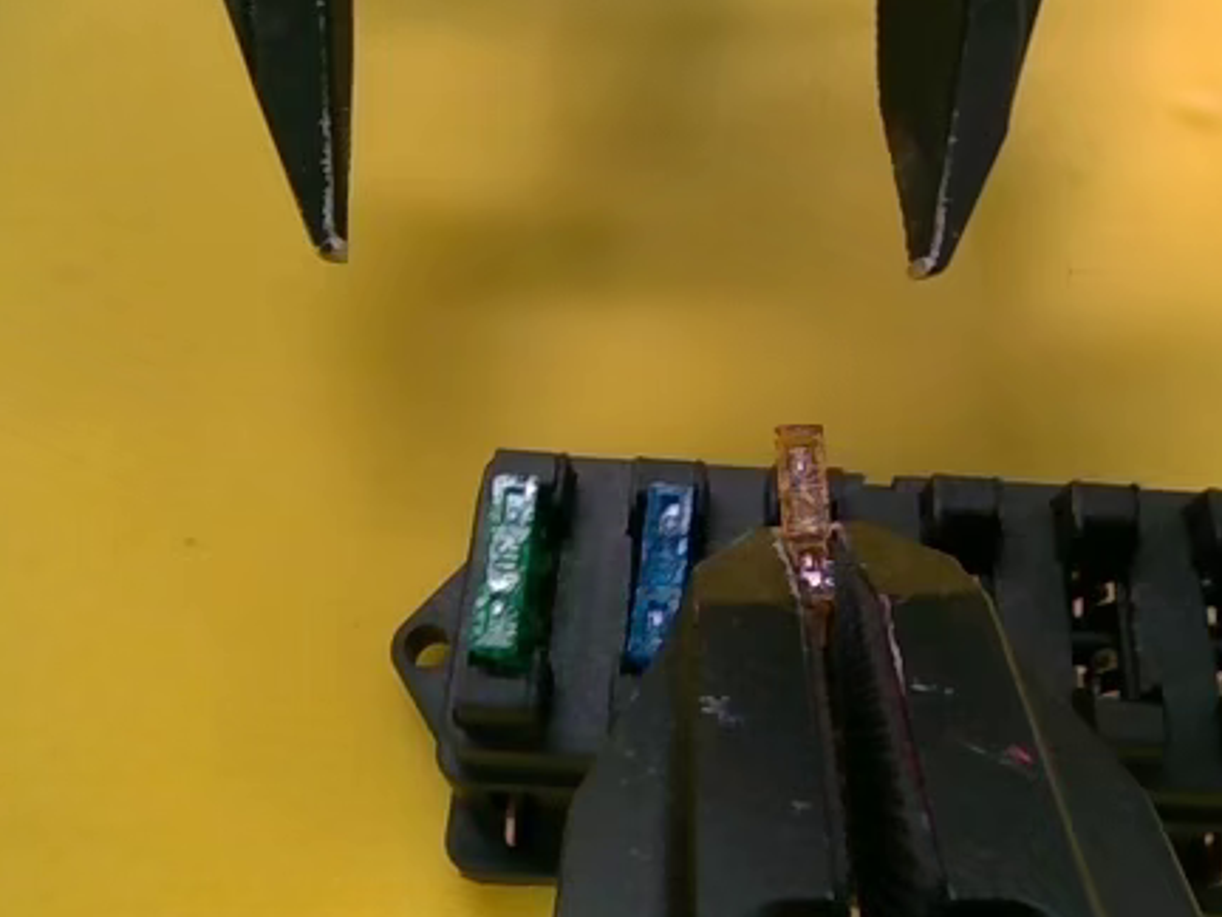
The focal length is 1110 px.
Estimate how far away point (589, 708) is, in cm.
11.7
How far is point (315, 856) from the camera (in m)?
0.131
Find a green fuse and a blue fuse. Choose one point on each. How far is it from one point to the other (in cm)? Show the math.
Green fuse: pixel (504, 624), depth ≈ 11.4 cm
Blue fuse: pixel (663, 570), depth ≈ 12.1 cm
Difference across the image ≈ 1.7 cm
Depth difference = 12.1 − 11.4 = 0.7 cm
Total distance = √(difference across the image² + depth difference²) = √(1.7² + 0.7²) = 1.8 cm
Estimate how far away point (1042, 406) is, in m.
0.167
